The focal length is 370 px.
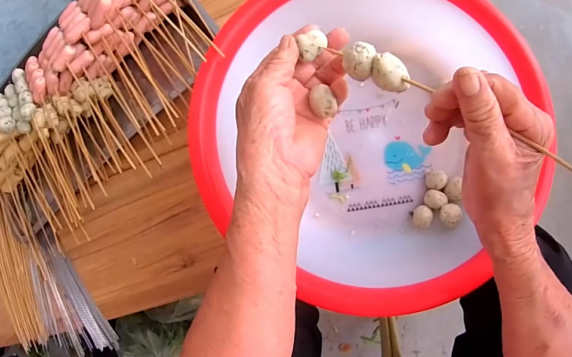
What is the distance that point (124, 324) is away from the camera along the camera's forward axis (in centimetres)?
73.3

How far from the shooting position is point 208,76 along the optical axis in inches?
14.78

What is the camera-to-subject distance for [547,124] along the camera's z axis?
180mm

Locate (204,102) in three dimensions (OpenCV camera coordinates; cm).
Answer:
(-8.5, -8.0, 37.3)

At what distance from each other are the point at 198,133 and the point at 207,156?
0.026m

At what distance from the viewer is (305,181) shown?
0.898 feet

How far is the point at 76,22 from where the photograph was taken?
416mm

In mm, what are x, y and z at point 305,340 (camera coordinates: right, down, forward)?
(21, 174, 369)

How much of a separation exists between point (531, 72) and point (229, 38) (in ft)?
1.060

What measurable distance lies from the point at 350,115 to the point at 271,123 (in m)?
0.220

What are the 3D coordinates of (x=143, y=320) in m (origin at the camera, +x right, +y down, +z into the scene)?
(-0.305, 0.299, 0.700)

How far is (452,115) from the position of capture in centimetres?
22.8

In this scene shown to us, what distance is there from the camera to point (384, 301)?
0.315 m

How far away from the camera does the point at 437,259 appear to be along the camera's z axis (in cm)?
38.9

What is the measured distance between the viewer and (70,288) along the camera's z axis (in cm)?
52.6
